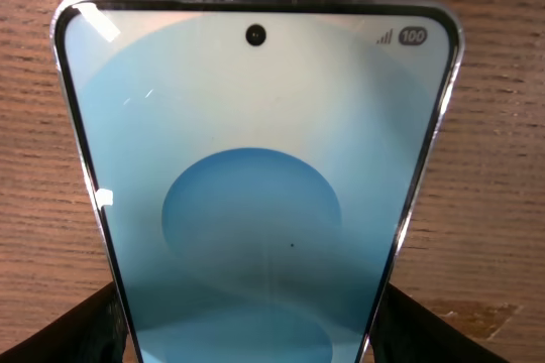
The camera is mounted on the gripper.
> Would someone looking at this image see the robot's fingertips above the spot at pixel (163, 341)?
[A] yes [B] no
A
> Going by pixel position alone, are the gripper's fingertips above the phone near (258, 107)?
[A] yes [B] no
B
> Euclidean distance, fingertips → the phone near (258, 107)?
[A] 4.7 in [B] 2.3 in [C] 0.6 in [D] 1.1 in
B
